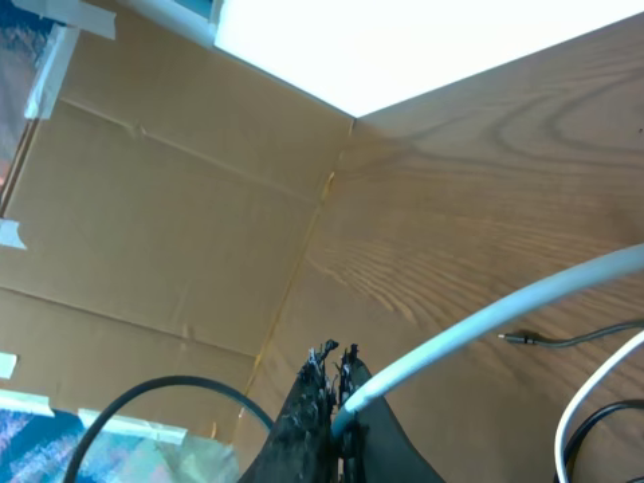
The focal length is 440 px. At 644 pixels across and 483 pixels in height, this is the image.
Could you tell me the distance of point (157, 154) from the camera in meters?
0.88

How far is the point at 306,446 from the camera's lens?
6.4 cm

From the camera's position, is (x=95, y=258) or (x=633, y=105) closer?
(x=633, y=105)

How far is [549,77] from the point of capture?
1.536 feet

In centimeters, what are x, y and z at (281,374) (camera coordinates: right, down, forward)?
(-8.1, 26.3, 86.0)

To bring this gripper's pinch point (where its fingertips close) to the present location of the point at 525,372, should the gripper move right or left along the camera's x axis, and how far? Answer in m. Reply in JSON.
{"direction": "right", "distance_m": 0.172}

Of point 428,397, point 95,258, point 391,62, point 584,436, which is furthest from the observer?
point 95,258

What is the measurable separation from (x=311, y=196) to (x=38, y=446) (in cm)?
77.7

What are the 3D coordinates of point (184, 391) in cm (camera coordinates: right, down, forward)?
(-30.6, 33.3, 96.7)

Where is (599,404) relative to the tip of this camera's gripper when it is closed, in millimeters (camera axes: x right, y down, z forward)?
(195, 80, 209)

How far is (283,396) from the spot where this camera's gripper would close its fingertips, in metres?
0.76

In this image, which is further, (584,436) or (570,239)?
(570,239)

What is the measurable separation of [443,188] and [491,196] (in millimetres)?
99

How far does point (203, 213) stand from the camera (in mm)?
923

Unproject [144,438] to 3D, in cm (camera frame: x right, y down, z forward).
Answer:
(-39.3, 43.4, 95.6)

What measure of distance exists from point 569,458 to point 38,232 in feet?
3.00

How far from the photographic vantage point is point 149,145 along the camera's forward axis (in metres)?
0.87

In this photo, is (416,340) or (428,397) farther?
(416,340)

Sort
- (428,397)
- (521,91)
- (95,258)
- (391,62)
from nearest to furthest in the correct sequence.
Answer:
(428,397), (521,91), (391,62), (95,258)

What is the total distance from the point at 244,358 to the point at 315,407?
0.97 meters

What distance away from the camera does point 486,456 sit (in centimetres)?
37.0

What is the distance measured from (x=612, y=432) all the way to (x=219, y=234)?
2.578 ft

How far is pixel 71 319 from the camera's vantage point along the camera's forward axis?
0.88 meters

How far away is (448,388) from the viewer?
0.44m

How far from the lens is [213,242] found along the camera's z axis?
36.95 inches

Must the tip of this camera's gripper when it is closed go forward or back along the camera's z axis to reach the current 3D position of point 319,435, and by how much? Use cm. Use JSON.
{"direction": "back", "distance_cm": 2.8}

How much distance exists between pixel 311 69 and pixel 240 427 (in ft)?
2.56
